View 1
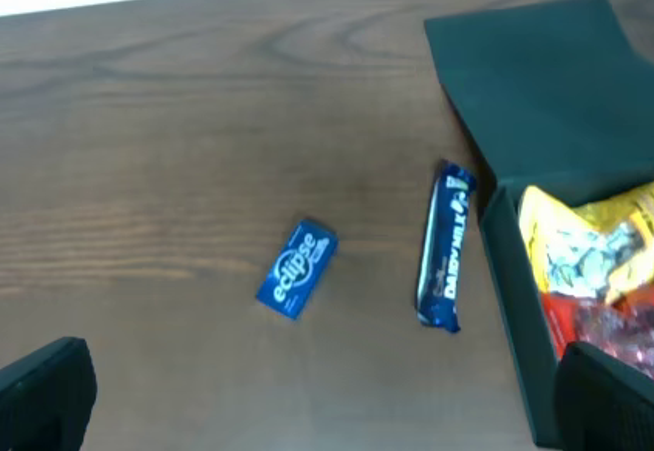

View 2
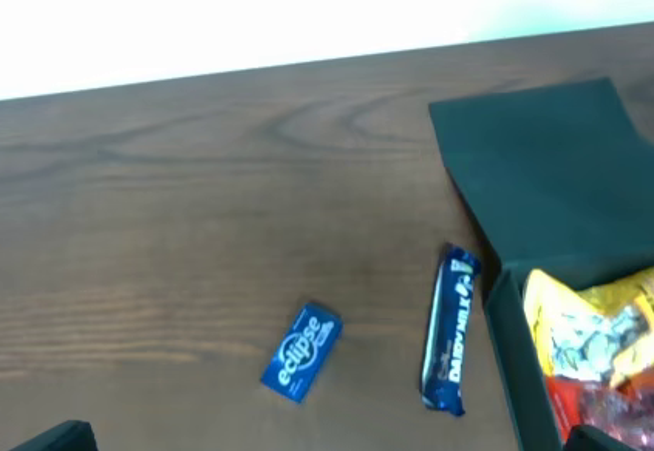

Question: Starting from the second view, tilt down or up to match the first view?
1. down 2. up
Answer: 1

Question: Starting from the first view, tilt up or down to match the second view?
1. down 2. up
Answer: 2

